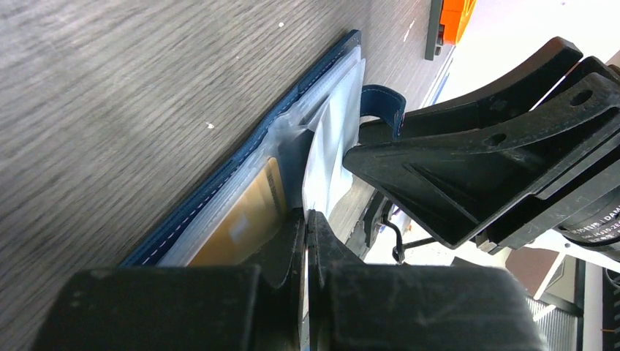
(1) Need the farther of pixel column 308, row 20 and pixel column 576, row 27 from the camera.
Solution: pixel column 576, row 27
(2) In this picture, how far from the camera is pixel column 72, row 77, in millimetres?
Solution: Around 60 millimetres.
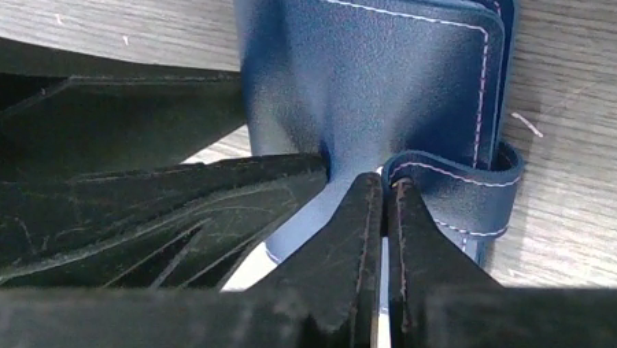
(3) In this picture, how far from the camera is pixel column 442, row 121, in millimetres?
Solution: Around 140 millimetres.
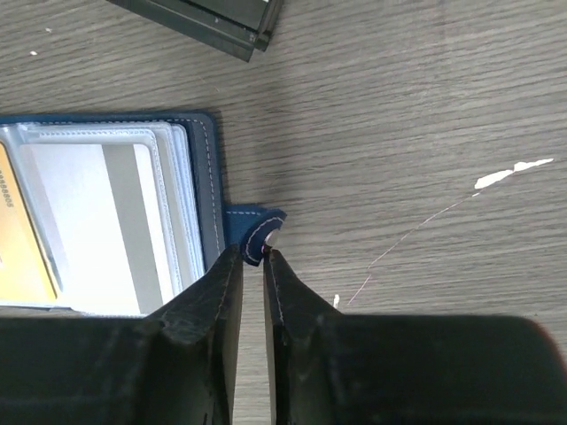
(4) In this picture, how far from the camera is pixel column 357, row 404, in millimetres?
Solution: Around 30 millimetres.
